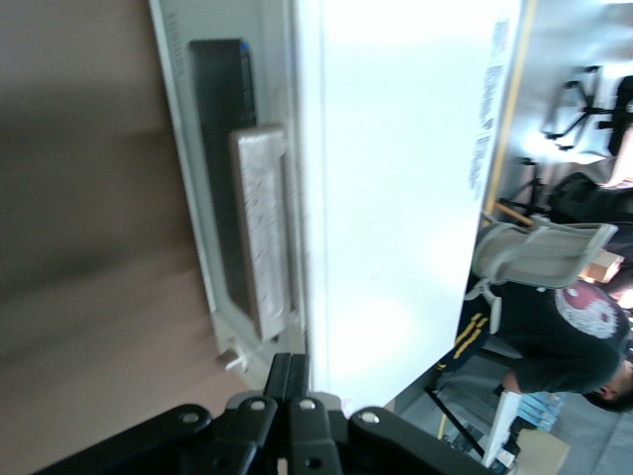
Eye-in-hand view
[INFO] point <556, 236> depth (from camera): 1543 mm
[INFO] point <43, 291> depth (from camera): 323 mm
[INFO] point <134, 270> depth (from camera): 369 mm
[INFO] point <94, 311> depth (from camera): 357 mm
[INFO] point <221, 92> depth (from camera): 248 mm
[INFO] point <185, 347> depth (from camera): 443 mm
